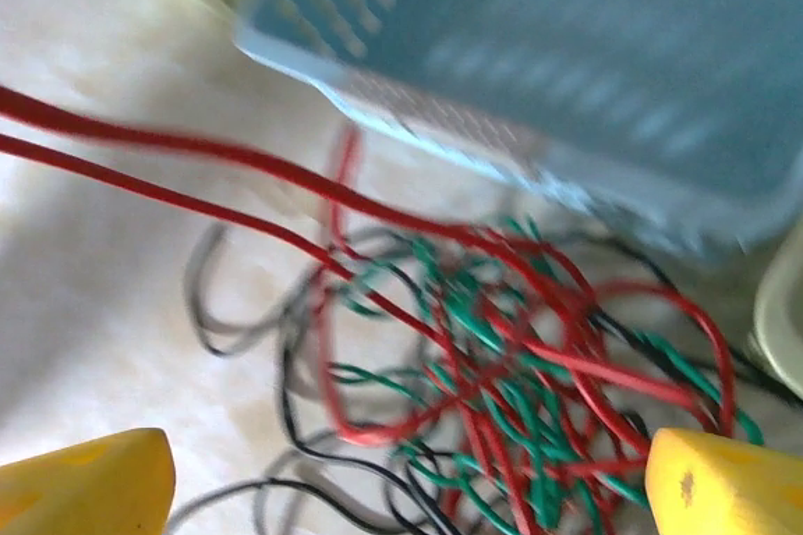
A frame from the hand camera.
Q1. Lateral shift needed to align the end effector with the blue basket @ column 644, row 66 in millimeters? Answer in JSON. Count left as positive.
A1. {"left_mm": -104}

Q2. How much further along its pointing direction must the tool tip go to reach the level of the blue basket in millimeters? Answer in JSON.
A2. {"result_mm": 180}

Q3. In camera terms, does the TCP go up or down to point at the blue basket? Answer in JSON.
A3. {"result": "up"}

